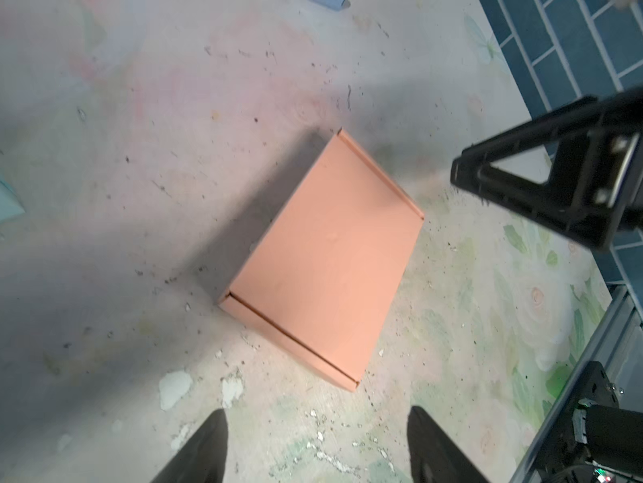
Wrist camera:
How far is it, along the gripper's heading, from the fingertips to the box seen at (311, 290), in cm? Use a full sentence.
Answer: Depth-wise, along the approach, the box seen at (311, 290) lies in front of the fingers by 9.0 cm.
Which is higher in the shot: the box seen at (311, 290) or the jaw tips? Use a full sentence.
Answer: The box seen at (311, 290) is higher in the shot.
